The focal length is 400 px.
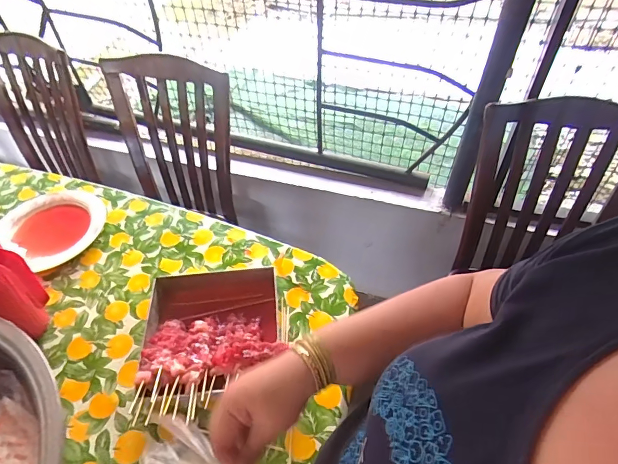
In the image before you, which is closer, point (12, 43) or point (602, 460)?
point (602, 460)

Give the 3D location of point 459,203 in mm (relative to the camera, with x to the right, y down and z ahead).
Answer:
(451, -85, 1201)

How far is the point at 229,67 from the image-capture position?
1.247 m

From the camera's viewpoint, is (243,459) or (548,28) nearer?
(243,459)

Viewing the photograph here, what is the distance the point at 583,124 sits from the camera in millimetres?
920

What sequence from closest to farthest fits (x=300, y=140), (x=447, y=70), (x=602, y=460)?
(x=602, y=460) < (x=447, y=70) < (x=300, y=140)

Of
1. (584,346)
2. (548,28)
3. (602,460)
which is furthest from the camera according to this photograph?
(548,28)

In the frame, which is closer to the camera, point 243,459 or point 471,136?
point 243,459

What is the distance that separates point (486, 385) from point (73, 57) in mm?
1669

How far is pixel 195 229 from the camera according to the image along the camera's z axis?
91.3 cm

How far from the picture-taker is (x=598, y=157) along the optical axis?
95.4 centimetres

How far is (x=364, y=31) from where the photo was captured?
1.006 metres

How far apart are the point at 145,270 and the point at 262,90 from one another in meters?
0.680

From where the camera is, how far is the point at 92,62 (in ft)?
4.557

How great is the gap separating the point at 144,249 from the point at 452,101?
85.9 cm

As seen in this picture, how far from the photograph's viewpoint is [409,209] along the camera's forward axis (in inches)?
47.96

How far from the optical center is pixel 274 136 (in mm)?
1321

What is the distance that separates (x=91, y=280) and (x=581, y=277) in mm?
859

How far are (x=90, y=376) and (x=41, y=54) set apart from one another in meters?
1.038

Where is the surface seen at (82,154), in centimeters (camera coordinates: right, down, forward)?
(-81.9, -28.1, 144.5)

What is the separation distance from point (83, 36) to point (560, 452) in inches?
64.16

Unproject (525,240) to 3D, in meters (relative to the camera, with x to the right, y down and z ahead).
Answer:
(0.615, 0.023, 1.137)

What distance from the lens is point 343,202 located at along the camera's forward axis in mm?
1264
